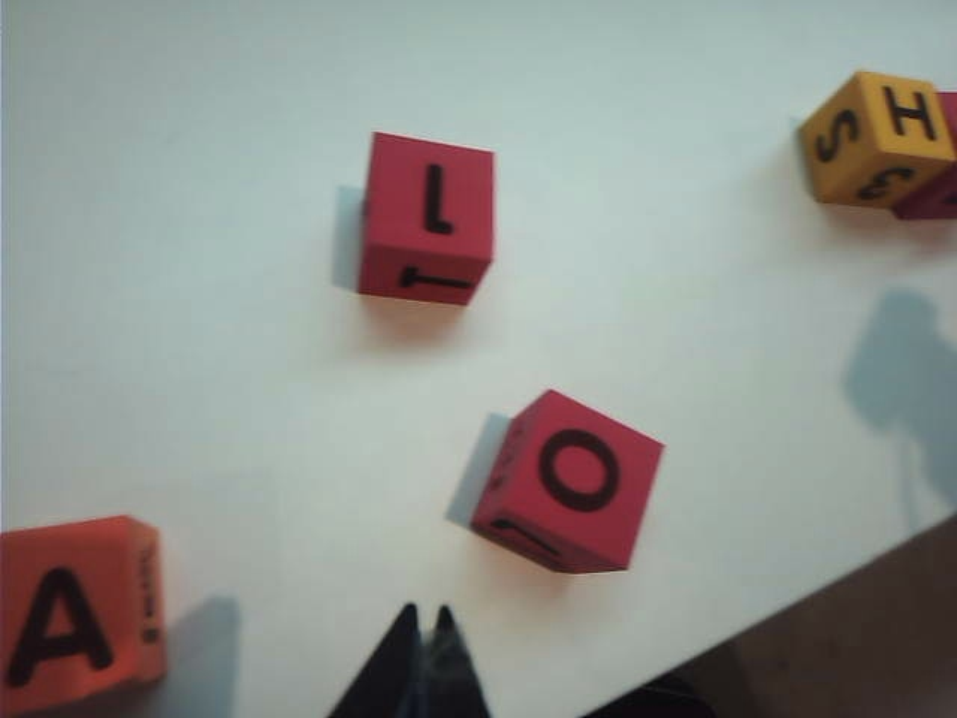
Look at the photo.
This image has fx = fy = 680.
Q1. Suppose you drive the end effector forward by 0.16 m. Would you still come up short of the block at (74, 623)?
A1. no

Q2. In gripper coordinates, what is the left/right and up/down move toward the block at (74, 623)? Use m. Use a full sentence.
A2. It's 0.111 m left and 0.081 m down in the gripper's frame.

